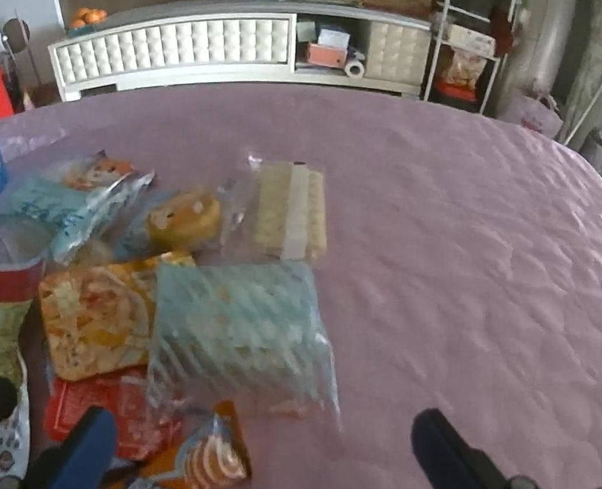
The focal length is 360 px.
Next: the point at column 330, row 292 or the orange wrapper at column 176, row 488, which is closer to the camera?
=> orange wrapper at column 176, row 488
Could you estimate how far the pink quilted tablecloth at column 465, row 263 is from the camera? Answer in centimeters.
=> 24.2
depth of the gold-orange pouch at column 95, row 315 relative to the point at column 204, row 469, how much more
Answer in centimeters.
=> 3.7
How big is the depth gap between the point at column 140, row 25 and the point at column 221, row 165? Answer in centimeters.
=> 90.2
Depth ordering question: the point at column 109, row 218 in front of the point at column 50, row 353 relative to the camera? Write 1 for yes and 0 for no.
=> 0
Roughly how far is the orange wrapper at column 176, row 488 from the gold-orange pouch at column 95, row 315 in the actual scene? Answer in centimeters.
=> 9.6
